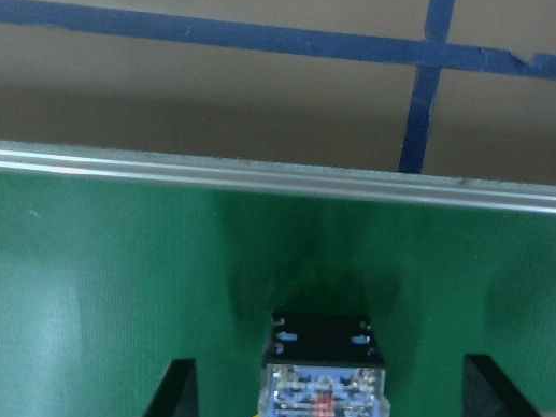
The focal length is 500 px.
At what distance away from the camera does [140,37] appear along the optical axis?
0.205 meters

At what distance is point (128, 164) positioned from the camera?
0.154 m

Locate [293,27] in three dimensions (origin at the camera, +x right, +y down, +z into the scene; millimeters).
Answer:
(6, -74, 202)

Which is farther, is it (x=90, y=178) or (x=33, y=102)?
(x=33, y=102)

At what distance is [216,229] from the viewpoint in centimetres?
15.6

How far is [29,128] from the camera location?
0.218 meters

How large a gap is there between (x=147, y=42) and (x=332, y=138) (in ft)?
0.285

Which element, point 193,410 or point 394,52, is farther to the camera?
point 394,52

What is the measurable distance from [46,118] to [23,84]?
1.7 centimetres

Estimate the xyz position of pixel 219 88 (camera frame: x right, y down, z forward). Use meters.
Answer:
(-0.025, -0.051, 0.210)

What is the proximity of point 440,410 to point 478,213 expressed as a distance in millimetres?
74

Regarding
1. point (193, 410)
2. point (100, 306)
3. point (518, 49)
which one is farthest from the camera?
point (518, 49)

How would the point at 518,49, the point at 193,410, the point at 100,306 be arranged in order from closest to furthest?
the point at 193,410 < the point at 100,306 < the point at 518,49

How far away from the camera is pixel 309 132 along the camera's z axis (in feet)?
0.707

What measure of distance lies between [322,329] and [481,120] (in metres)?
0.118

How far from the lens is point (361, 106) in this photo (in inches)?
8.32

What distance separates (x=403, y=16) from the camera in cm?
19.9

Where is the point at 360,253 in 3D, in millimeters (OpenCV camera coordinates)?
(26, 14, 157)

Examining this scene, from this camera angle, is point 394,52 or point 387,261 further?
point 394,52

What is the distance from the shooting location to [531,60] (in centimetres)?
20.3

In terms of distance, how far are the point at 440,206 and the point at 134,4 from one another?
0.144 m

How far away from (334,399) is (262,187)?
6.4 centimetres

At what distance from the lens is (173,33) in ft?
0.669
